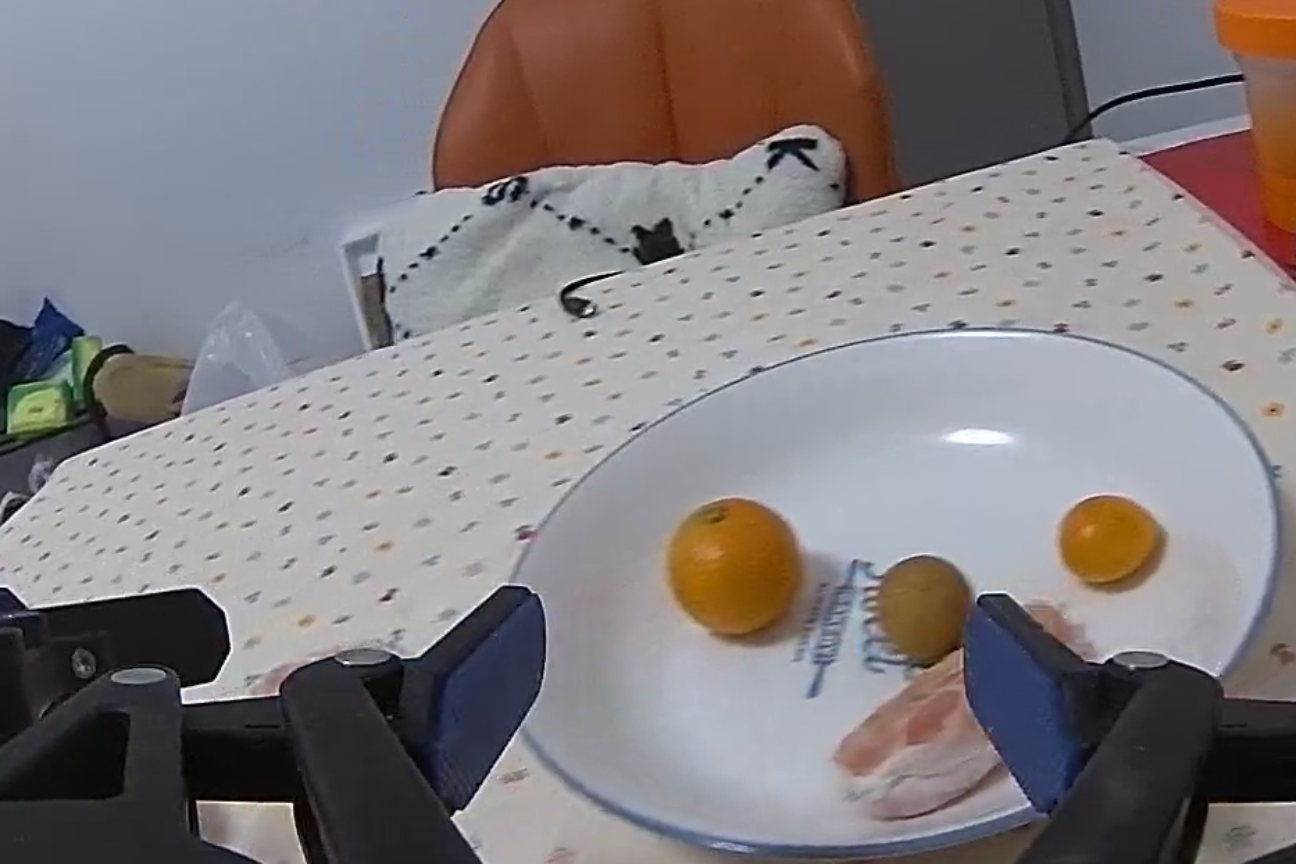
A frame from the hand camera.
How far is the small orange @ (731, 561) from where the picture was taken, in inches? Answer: 10.9
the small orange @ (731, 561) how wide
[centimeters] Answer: 3.7
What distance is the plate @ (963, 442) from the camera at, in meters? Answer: 0.328
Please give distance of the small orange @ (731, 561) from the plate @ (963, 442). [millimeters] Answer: 94
